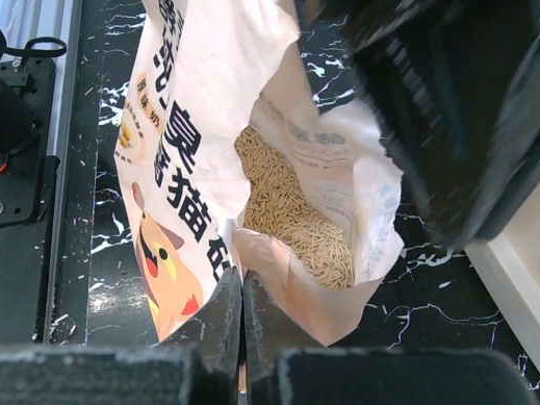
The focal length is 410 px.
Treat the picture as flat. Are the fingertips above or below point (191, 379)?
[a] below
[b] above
[b]
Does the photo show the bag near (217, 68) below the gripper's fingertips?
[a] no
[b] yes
[a]
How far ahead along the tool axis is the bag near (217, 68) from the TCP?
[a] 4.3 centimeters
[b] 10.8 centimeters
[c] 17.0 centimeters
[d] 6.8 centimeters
[a]
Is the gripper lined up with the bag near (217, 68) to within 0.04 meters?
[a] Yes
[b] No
[b]
